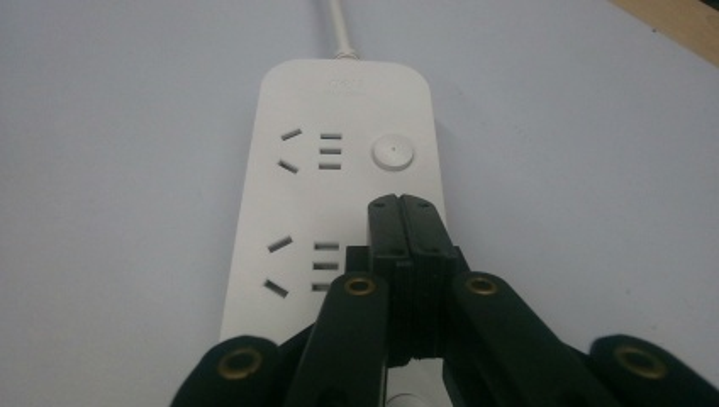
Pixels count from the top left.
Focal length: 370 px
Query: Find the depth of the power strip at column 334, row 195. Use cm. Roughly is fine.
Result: 12
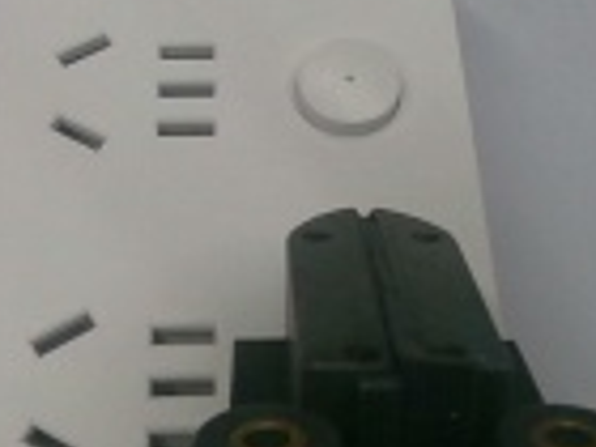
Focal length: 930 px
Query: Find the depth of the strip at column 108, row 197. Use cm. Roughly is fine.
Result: 12
